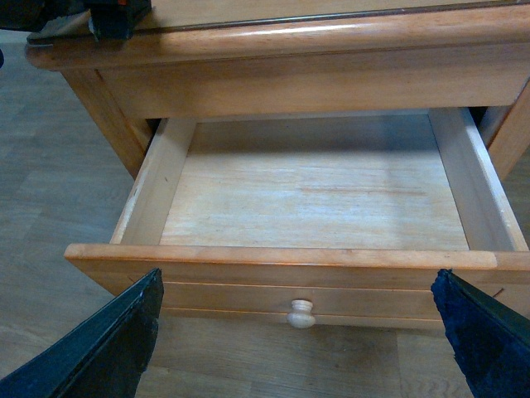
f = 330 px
- You're looking through the wrist camera. How would you move to aim straight at the round wooden knob? Give it in mm.
- 21 millimeters to the right, then 147 millimeters down.
- By how much, and which way, is the drawer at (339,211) off to the side of the gripper? Give it in mm.
- 77 millimeters to the right.
- what's the forward distance to the round wooden knob from the fingertips along the gripper's pointing direction
Give it in mm.
- Around 110 millimeters.
